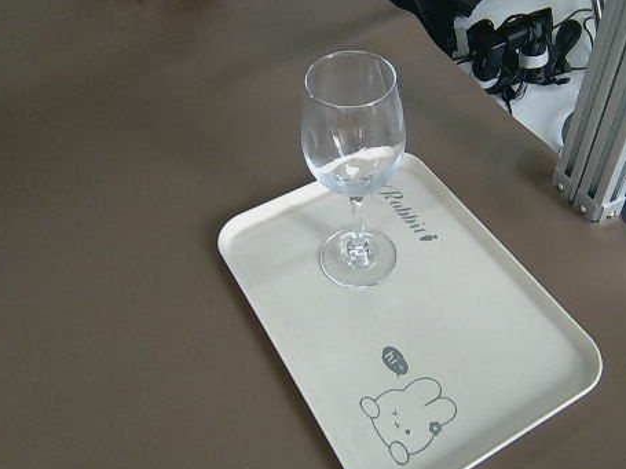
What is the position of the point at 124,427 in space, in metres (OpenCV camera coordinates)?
(-0.143, 0.147, 0.498)

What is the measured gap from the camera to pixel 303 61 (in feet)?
2.591

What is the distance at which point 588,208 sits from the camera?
0.579m

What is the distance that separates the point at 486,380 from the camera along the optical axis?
0.492 meters

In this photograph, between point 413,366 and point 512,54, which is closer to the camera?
point 413,366

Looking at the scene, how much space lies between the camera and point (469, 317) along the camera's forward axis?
531 millimetres

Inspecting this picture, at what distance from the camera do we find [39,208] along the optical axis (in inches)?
26.00

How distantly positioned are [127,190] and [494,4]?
68.2 cm

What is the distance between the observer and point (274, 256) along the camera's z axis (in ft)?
1.942

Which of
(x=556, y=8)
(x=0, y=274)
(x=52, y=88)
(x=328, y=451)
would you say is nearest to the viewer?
(x=328, y=451)

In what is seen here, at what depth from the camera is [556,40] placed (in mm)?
901

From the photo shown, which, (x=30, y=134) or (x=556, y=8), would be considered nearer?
(x=30, y=134)

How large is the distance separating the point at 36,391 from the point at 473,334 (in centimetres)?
35.6

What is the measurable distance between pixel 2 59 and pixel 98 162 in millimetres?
263

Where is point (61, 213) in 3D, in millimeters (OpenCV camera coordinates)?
(-249, -20, 652)

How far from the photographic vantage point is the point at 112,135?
726 mm

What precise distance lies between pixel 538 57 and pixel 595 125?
0.987 ft

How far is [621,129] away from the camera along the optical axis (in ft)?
1.665

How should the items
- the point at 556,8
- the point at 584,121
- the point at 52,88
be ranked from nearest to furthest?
the point at 584,121 < the point at 52,88 < the point at 556,8

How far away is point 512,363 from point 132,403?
302mm

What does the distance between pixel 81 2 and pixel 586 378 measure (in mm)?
818

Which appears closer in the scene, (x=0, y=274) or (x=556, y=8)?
(x=0, y=274)

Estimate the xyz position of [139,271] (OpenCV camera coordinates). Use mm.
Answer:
(-158, 34, 596)
